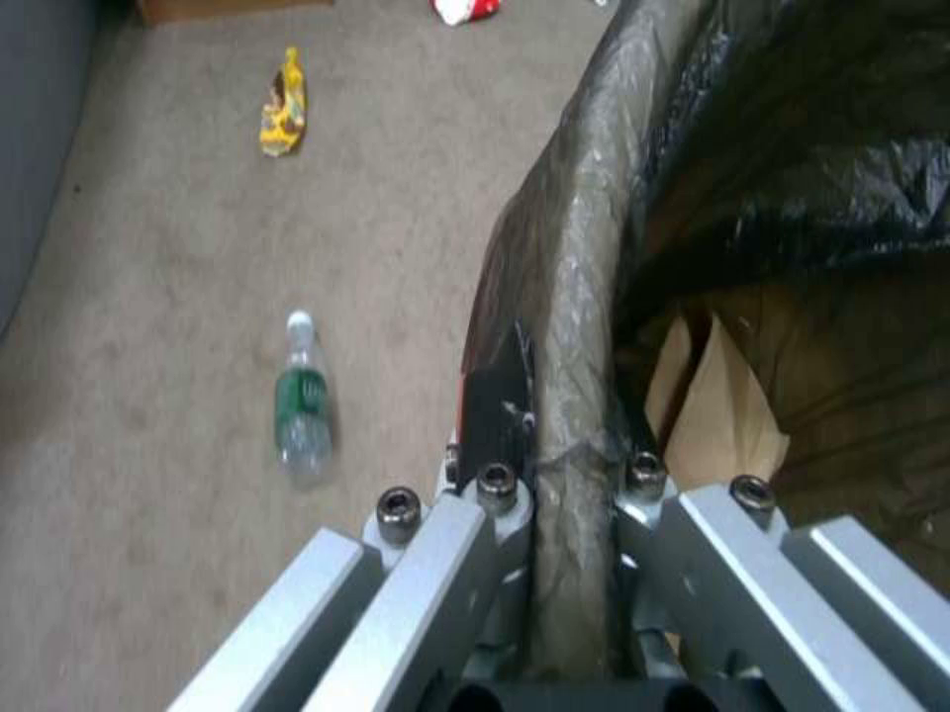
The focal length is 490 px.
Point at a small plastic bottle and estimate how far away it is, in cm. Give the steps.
Pixel: (302, 406)
Opposite edges: (275, 401), (326, 397)
Apparent size = sqrt((326 - 275)^2 + (401 - 397)^2) = 51 px
Actual size: about 5.3 cm
Depth = focal length * actual size / apparent size = 490 * 5.3 / 51 = 50.9 cm
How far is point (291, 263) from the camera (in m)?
0.69
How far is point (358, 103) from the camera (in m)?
0.89
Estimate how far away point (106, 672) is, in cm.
43.6
